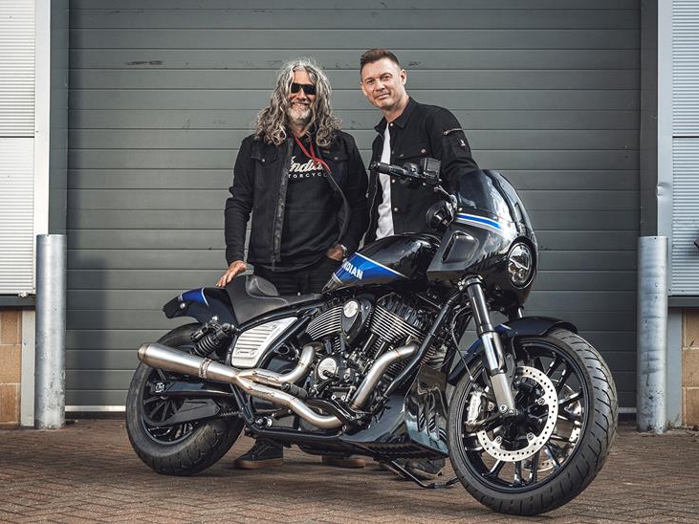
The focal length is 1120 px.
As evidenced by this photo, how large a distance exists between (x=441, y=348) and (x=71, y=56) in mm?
4574

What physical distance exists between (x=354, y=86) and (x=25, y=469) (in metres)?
3.73

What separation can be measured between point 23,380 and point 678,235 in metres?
4.71

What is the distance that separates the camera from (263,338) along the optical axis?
17.5ft

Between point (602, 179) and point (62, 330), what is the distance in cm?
398

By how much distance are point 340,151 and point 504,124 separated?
2.49m

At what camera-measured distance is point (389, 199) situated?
566cm

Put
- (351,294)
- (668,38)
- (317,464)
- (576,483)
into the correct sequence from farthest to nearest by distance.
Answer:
(668,38), (317,464), (351,294), (576,483)

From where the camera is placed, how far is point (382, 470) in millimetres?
5889

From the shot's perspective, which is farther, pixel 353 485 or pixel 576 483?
pixel 353 485

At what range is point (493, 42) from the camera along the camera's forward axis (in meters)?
8.19

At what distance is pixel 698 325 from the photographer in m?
7.83

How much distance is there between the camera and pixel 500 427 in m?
4.50

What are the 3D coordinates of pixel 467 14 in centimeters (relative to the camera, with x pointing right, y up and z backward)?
(86, 181, -820)

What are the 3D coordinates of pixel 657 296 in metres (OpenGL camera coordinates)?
(2.08, -0.24, -7.57)

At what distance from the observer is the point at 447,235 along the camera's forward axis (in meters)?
4.67

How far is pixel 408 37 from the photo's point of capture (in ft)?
26.8

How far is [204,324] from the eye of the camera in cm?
554

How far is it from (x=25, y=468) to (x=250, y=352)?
4.82ft

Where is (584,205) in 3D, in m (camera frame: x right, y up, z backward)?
(1.70, 0.41, -8.12)

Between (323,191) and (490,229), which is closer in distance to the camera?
(490,229)

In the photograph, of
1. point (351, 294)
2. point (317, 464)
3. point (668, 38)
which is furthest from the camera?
point (668, 38)

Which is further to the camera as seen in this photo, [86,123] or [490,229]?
[86,123]
